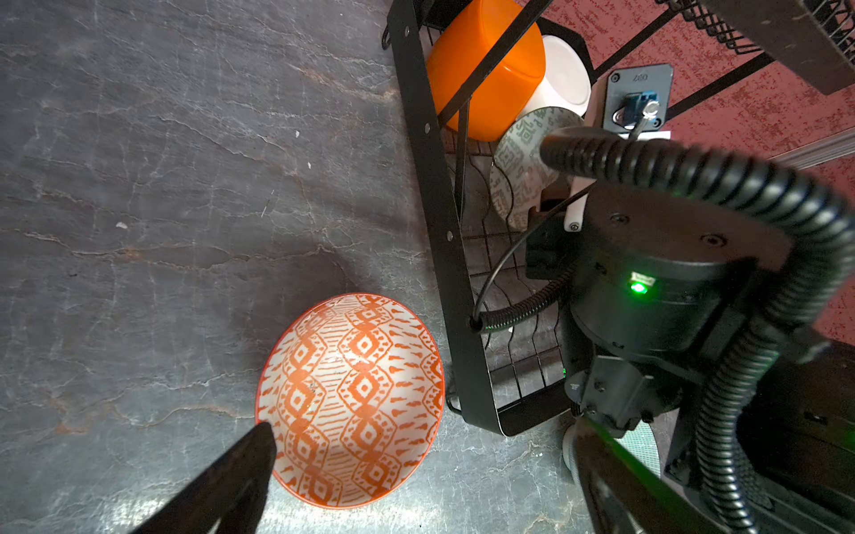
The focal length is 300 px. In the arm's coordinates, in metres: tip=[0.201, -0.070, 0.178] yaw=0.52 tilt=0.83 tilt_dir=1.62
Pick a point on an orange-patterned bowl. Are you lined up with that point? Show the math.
Orange-patterned bowl: pixel (352, 386)
Spot straight below the gripper: (331, 386)
Offset right in the image ≈ 0.016 m
Offset up in the image ≈ -0.001 m
Image right, in the arm's axes = (cos(yaw), sin(yaw)) = (cos(0.52), sin(0.52)) = (0.868, 0.497)
Image up, in the arm's axes = (-sin(yaw), cos(yaw)) = (-0.497, 0.868)
Move = offset right × image right + offset up × image up = 0.016 × (0.868, 0.497) + (-0.001) × (-0.497, 0.868) = (0.014, 0.007) m
Goal = tip + move = (0.201, -0.070) + (0.014, 0.007) = (0.215, -0.063) m
Length of the move = √(0.014² + 0.007²) = 0.016 m
Lined up (within 0.02 m)? 0.016 < 0.02, so yes
